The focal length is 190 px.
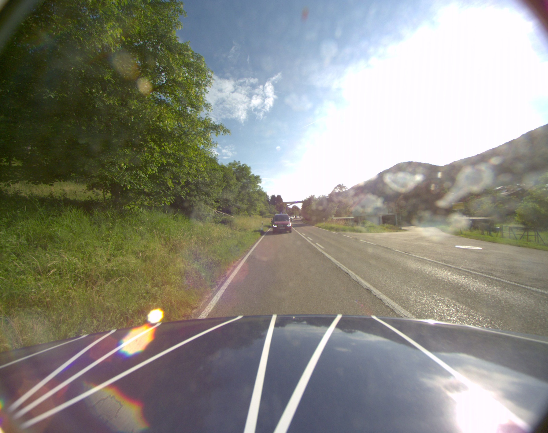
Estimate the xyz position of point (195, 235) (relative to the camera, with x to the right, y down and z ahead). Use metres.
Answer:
(-4.50, 0.96, 10.91)

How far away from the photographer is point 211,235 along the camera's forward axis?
1119 cm

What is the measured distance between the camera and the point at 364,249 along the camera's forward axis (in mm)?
8799

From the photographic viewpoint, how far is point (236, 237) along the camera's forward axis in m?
12.9

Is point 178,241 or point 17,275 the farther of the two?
point 178,241

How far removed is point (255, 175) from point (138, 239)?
3566 cm

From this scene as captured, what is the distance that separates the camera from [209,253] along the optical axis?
8.35m

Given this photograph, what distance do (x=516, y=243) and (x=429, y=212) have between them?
36.4 meters

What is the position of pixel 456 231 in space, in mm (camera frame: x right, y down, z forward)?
(18747, 1336, 19866)

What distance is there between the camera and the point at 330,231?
60.0ft

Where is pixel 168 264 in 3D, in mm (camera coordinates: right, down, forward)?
(-3302, 1415, 5983)

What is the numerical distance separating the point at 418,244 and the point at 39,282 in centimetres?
1404

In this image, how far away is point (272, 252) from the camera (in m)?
8.88

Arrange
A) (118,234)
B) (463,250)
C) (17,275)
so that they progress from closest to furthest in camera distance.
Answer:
(17,275) → (118,234) → (463,250)

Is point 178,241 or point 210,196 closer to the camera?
point 178,241

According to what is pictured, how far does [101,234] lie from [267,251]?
6.15 meters

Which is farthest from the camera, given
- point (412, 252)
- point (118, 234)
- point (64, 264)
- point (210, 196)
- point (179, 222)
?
point (210, 196)

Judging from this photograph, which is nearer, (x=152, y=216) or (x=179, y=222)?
(x=152, y=216)

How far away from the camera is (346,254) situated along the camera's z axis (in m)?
7.81

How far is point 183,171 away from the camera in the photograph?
11349 mm

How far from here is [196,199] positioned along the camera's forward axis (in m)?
13.4

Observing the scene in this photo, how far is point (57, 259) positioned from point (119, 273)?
1.31m

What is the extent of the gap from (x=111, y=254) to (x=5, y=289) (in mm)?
2495
